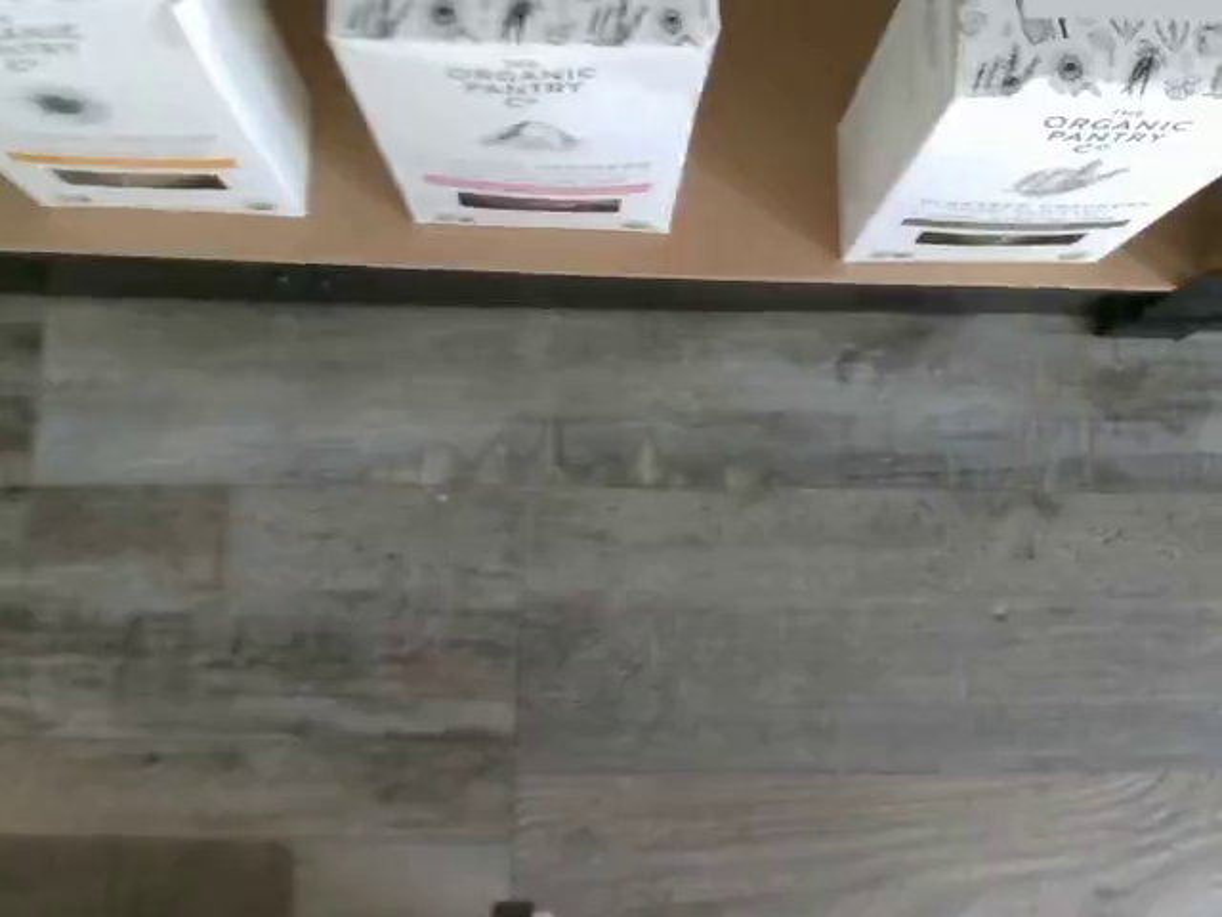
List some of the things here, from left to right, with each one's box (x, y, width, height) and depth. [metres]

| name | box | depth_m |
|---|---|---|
| white cardboard box | [0, 0, 309, 216] | 0.424 |
| white cardboard box | [330, 0, 390, 231] | 0.408 |
| white cardboard box | [838, 0, 384, 262] | 0.390 |

